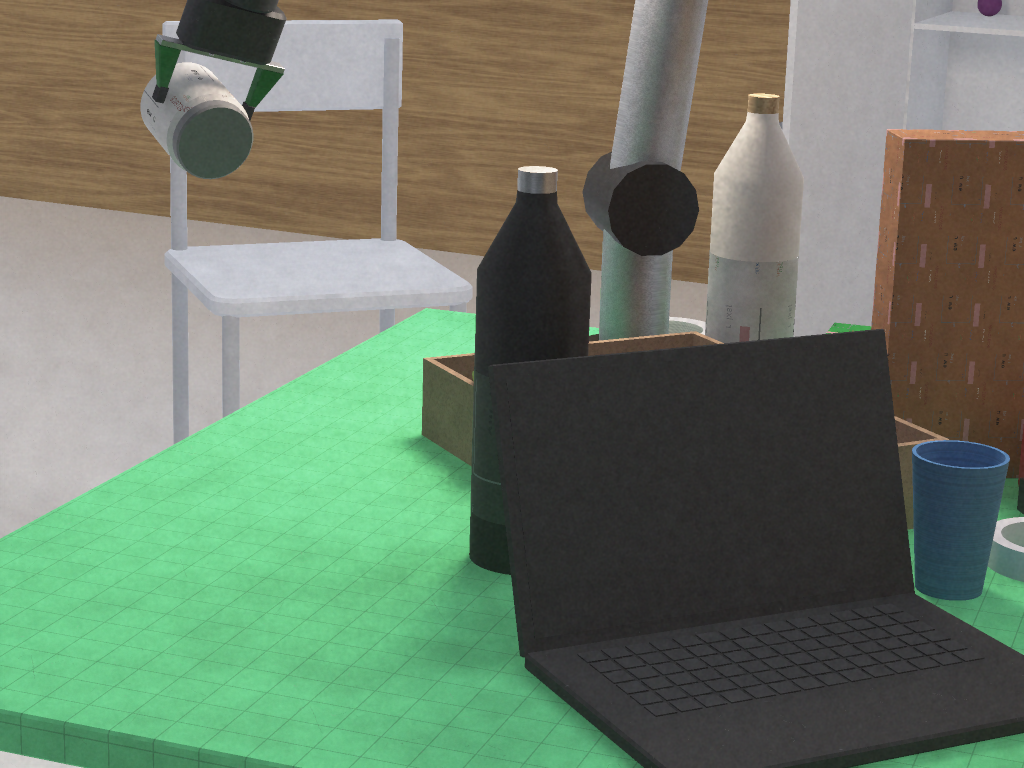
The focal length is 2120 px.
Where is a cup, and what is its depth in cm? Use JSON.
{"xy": [955, 515], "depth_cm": 159.9}
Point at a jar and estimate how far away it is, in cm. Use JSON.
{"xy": [199, 122], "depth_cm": 200.2}
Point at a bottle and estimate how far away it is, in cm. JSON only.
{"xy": [755, 232], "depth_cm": 205.6}
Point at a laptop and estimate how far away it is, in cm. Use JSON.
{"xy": [733, 558], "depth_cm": 154.0}
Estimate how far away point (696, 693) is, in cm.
140.5
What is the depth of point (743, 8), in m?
5.457
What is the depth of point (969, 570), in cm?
161.6
